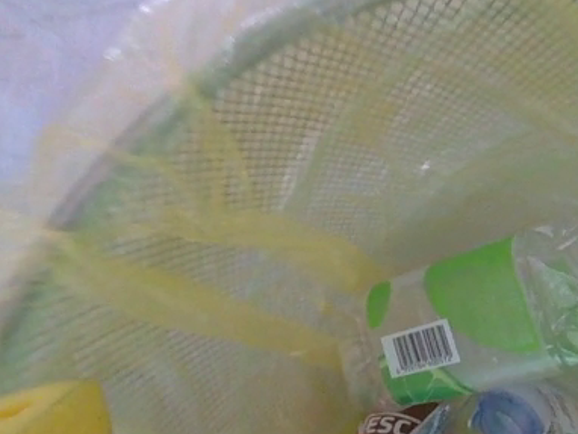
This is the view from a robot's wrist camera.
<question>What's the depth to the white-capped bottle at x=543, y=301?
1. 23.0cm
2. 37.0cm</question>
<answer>1.</answer>
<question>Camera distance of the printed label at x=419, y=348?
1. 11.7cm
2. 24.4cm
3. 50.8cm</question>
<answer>2.</answer>
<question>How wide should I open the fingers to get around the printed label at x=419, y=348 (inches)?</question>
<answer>0.7in</answer>
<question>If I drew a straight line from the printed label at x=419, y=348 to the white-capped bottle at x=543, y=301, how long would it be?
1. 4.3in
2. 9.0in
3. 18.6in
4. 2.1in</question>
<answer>4.</answer>
